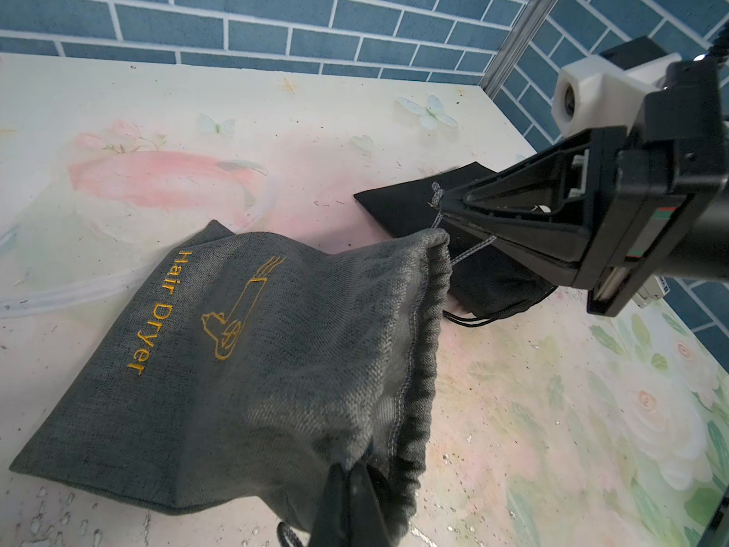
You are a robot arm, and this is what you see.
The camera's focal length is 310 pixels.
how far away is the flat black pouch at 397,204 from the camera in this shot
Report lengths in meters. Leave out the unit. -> 0.385
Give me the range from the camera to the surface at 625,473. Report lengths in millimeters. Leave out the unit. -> 321
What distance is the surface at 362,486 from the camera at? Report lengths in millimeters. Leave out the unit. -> 73
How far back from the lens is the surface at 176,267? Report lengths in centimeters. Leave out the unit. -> 24.6
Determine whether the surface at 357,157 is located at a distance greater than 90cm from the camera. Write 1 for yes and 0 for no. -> 0
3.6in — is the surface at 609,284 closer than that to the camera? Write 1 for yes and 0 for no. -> 0
